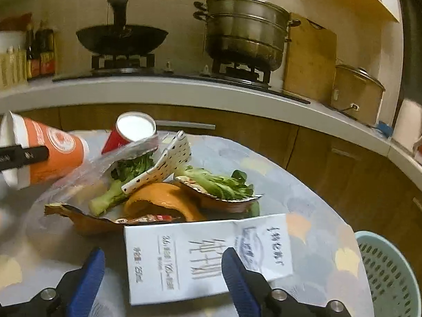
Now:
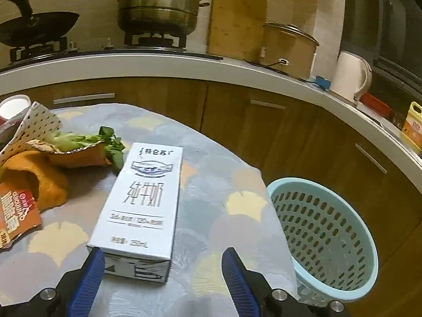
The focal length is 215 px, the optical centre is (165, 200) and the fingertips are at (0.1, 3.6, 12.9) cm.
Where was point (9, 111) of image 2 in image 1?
[130, 130]
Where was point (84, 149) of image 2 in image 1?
[244, 199]
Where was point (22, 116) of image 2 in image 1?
[157, 142]
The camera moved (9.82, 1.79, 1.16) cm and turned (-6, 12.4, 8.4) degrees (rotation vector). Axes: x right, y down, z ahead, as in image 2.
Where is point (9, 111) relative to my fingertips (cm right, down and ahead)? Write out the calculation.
Match in image 1: (130, 130)
Lens distortion: too large to triangulate
Depth by eye ≈ 20.5 cm
Right of the camera ≈ -20.2 cm
Down from the camera ≈ -11.4 cm
Offset = (right, down, depth) − fingertips = (-20.2, -11.4, 20.5) − (0.1, 3.6, 12.9) = (-20.3, -15.0, 7.6) cm
Between the fingers? no
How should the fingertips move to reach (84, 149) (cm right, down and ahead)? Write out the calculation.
Match in image 1: (244, 199)
Lens distortion: too large to triangulate
Depth by eye ≈ 17.5 cm
Right of the camera ≈ -7.1 cm
Down from the camera ≈ -4.5 cm
Offset = (right, down, depth) − fingertips = (-7.1, -4.5, 17.5) − (0.1, 3.6, 12.9) = (-7.2, -8.1, 4.6) cm
Between the fingers? no
